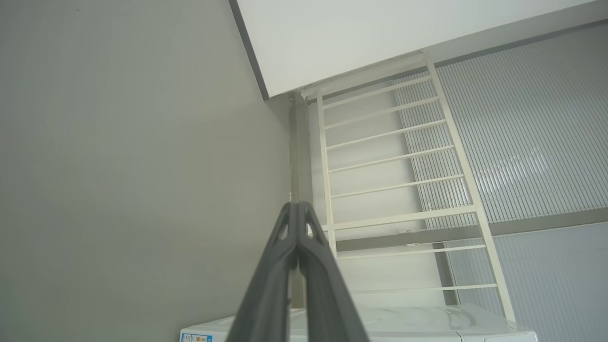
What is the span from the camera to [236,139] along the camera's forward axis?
99.7cm

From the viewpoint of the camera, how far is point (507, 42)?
3.918ft

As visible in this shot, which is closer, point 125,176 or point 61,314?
point 61,314

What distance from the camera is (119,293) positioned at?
0.480m

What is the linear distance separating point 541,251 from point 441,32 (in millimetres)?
1022

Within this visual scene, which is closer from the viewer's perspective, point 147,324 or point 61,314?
point 61,314

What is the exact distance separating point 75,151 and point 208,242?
0.431m

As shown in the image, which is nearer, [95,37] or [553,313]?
[95,37]

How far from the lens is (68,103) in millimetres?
465

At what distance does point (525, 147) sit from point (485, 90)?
35.7 cm

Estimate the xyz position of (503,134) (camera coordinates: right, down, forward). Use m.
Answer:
(0.997, -0.160, 1.123)

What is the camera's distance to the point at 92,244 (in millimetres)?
457

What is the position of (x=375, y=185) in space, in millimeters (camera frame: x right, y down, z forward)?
(379, 106, 1221)

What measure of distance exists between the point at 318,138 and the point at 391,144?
44.5cm

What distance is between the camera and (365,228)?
48.54 inches

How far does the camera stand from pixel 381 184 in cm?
121.4

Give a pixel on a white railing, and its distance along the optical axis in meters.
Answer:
[394, 181], 1.197 meters

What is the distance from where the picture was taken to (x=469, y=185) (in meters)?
1.008
